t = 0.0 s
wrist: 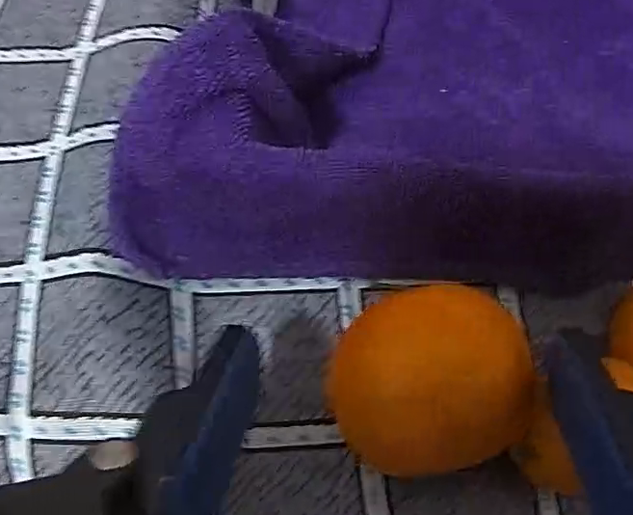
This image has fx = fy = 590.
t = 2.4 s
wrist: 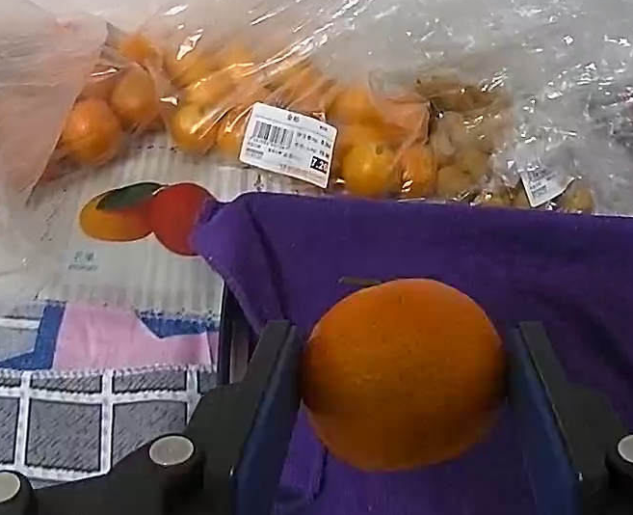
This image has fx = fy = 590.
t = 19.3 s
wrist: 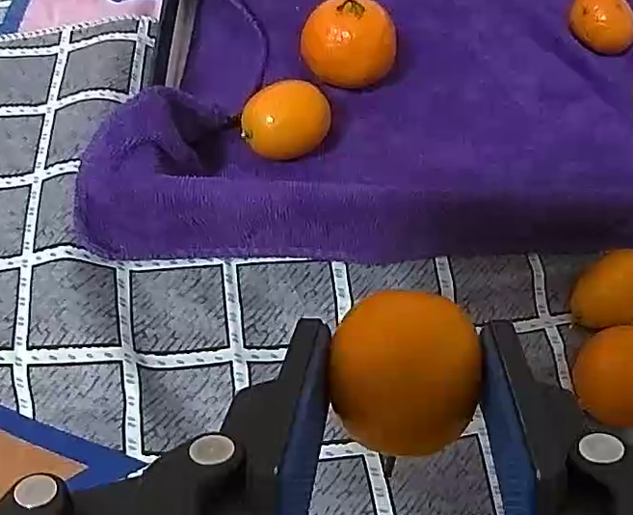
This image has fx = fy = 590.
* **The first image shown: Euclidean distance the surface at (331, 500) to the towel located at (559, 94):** 14.4 cm
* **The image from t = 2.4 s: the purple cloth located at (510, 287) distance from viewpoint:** 32.3 cm
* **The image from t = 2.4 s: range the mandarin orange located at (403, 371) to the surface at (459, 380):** 1.1 cm
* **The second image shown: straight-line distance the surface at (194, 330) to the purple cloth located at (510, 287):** 17.4 cm
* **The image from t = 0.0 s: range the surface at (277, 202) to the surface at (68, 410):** 6.8 cm
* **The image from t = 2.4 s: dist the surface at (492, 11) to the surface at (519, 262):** 15.0 cm
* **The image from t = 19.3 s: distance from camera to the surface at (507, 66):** 29.3 cm
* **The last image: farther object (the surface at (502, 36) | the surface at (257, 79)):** the surface at (502, 36)
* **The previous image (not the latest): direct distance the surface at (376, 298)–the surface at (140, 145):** 28.7 cm
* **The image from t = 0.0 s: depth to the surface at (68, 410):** 12.4 cm
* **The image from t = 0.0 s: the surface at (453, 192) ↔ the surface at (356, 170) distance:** 2.2 cm
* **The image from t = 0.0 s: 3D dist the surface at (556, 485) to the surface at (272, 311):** 7.8 cm
